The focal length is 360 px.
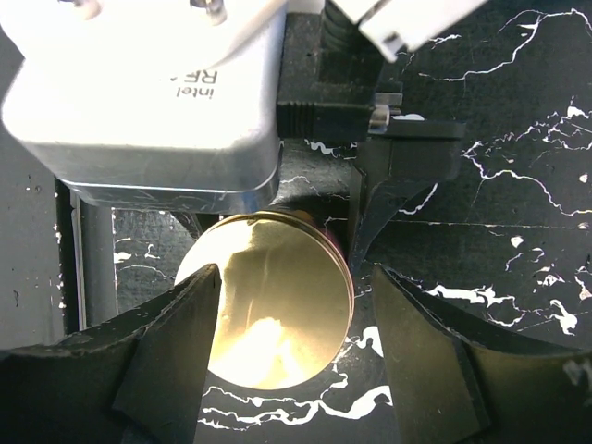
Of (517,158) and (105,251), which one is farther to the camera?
(105,251)

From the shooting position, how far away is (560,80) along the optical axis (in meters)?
0.196

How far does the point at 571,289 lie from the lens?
0.208 m

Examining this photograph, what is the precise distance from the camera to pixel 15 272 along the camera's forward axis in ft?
0.850

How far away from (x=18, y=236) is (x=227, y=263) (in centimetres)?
19.1

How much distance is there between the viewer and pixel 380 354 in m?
0.229

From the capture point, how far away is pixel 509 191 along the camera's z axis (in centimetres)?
20.6

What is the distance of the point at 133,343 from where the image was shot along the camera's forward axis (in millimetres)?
75

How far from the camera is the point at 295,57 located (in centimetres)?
6.1

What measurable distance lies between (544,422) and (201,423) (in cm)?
25.5

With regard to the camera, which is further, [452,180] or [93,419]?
[452,180]

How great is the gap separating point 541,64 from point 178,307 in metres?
0.222

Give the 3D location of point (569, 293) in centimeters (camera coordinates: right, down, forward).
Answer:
(15.7, 3.9, 20.8)

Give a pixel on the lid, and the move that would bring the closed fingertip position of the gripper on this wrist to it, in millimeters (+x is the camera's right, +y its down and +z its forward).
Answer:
(277, 314), offset (-8, 20, 13)

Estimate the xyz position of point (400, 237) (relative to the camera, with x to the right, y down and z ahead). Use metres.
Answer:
(0.061, 0.007, 0.219)

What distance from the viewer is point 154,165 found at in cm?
6.0

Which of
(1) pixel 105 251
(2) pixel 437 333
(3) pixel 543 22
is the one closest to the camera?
(2) pixel 437 333

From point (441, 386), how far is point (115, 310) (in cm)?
24.4
